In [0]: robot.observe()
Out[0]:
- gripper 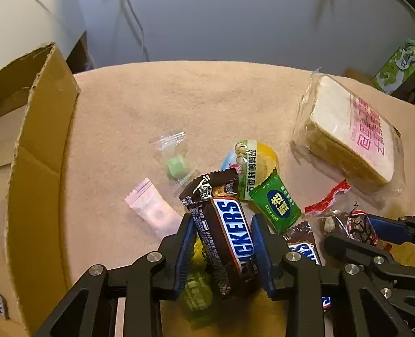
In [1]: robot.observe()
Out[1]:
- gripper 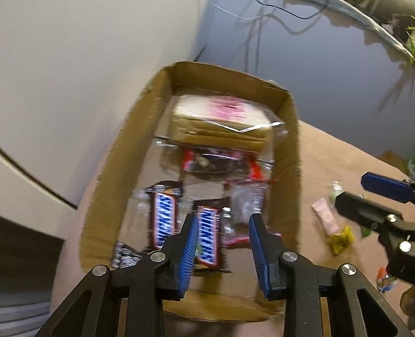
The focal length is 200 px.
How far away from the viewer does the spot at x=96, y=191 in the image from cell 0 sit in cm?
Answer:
about 12.8 centimeters
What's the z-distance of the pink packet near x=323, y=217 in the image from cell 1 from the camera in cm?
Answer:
about 21.2 centimeters
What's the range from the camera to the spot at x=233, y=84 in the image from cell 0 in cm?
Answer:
about 16.8 centimeters
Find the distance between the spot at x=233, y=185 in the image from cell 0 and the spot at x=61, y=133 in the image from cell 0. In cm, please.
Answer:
about 14.1 centimeters
